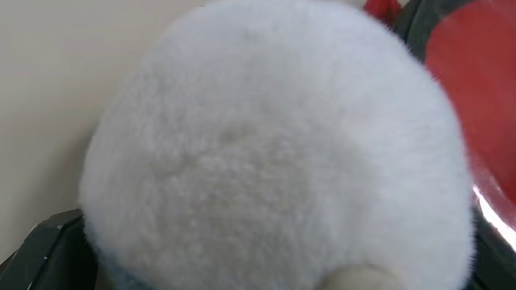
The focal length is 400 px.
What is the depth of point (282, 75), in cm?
6.2
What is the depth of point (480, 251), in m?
0.069
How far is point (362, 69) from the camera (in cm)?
6.5
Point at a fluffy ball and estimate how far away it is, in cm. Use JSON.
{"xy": [274, 194], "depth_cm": 5.7}
